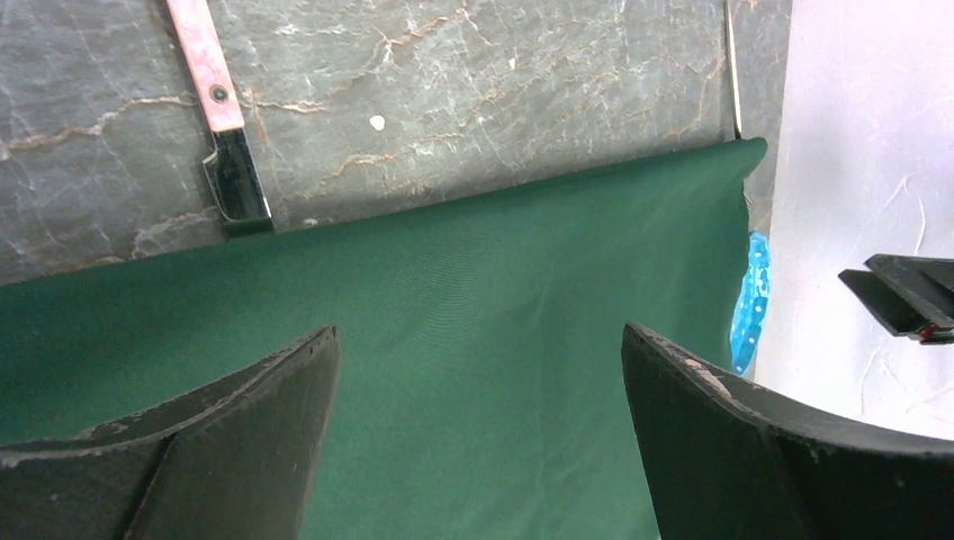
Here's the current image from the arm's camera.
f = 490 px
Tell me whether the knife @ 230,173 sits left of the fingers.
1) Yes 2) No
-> 1)
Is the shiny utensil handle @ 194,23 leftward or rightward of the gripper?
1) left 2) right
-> 1)
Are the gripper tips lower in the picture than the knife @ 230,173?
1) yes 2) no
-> 1)
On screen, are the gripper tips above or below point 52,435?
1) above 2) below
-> 1)
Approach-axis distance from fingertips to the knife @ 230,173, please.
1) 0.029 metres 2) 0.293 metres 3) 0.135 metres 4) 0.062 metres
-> 4)
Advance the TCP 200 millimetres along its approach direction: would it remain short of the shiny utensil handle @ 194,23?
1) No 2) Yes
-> 1)
